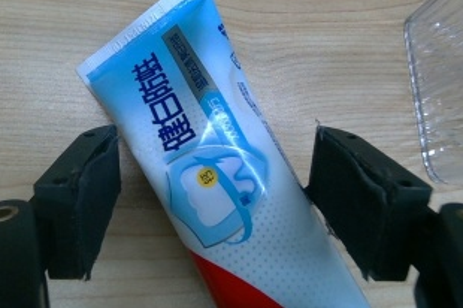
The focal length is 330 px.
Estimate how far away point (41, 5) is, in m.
0.135
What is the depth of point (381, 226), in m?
0.067
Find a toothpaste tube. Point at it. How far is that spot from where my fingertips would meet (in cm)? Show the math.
Where the fingertips would meet: pixel (213, 151), depth: about 11.4 cm
Toothpaste tube: pixel (165, 75), depth: about 11.2 cm
Ahead = object depth - fingertip depth = 11.2 - 11.4 = -0.2 cm
Right of the fingertips: about -1.7 cm
Down from the fingertips: about -2.6 cm
Total distance = sqrt(ahead^2 + right^2 + down^2) = sqrt((-0.2)^2 + (-1.7)^2 + (-2.6)^2) = 3.1 cm
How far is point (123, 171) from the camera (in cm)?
12.0
